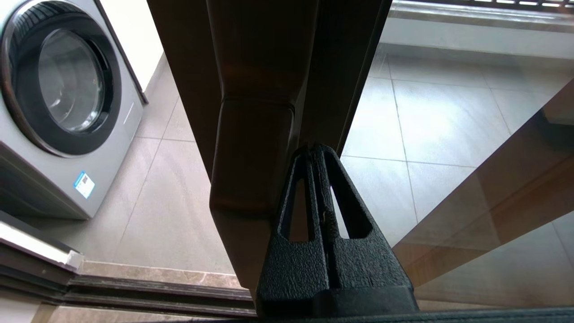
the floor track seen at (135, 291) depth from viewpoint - 1.03 m
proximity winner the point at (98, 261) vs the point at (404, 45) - the point at (98, 261)
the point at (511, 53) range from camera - 1.92 m
